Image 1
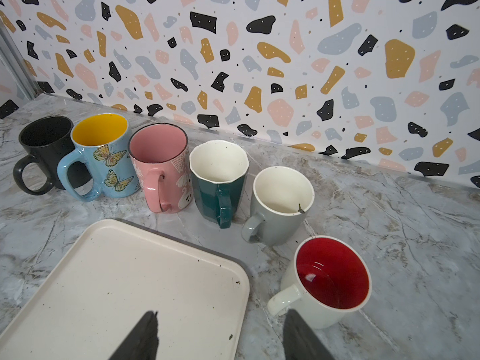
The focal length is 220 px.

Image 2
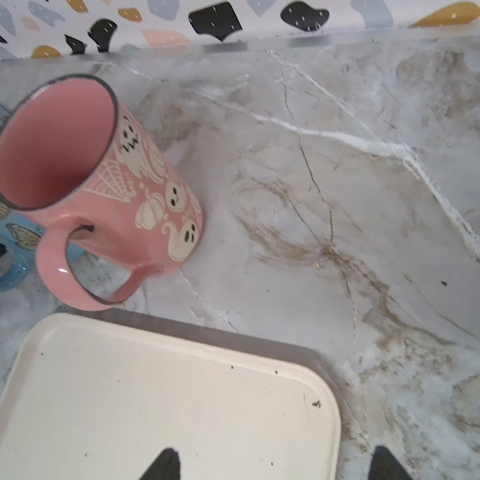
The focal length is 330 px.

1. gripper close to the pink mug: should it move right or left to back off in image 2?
Right.
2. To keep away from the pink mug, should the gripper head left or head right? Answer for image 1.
Right.
